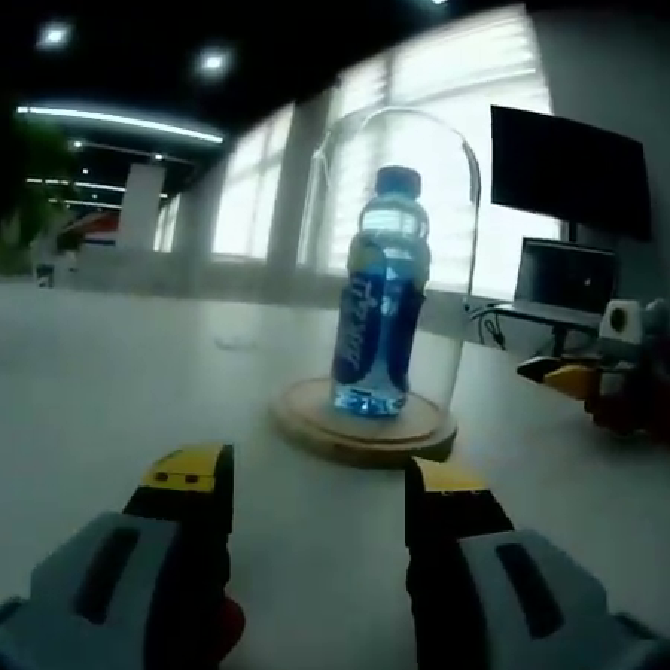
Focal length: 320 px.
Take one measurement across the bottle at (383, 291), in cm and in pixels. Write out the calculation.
Real size ≈ 6.3 cm
Opposite edges: (348, 285), (424, 298)
Size in pixels = √((424 - 348)² + (298 - 285)²) = 77 px
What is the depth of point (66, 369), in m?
0.250
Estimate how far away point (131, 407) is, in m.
0.223
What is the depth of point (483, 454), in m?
0.228
